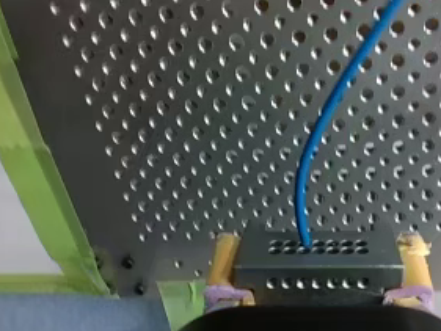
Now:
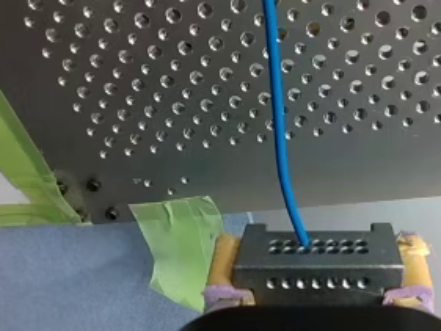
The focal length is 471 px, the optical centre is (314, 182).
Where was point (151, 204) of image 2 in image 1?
[177, 282]
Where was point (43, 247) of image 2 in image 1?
[64, 313]
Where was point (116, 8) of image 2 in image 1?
[178, 121]
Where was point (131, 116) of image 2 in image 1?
[173, 207]
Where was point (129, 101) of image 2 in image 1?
[174, 193]
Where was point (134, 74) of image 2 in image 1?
[183, 173]
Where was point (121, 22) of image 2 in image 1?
[180, 132]
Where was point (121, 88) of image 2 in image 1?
[170, 183]
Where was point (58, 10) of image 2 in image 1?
[127, 119]
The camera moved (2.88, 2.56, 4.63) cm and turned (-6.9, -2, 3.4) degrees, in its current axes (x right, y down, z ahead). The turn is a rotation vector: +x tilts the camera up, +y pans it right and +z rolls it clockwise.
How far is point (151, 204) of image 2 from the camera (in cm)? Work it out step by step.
Same point in image 1: (177, 282)
Lens distortion: small
Without the rotation = (177, 282) rotated by (6.9, 2, -3.4) degrees = (201, 231)
Parallax in x = 201 - 151 = 50 px
Pixels from centre = 201 - 314 = -113 px
Depth = (focal length * move right - pixels from centre * move ahead) / parallax = (471 * 2.88 - (-113) * 4.63) / 50 = (1356.48 - (-523.19)) / 50 = 1879.67 / 50 = 37.6 cm
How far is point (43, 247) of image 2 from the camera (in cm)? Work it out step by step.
Same point in image 1: (64, 313)
Lens distortion: small
Without the rotation = (64, 313) rotated by (6.9, 2, -3.4) degrees = (97, 265)
Parallax in x = 97 - 43 = 54 px
Pixels from centre = 97 - 314 = -217 px
Depth = (focal length * move right - pixels from centre * move ahead) / parallax = (471 * 2.88 - (-217) * 4.63) / 54 = (1356.48 - (-1004.71)) / 54 = 2361.19 / 54 = 43.7 cm
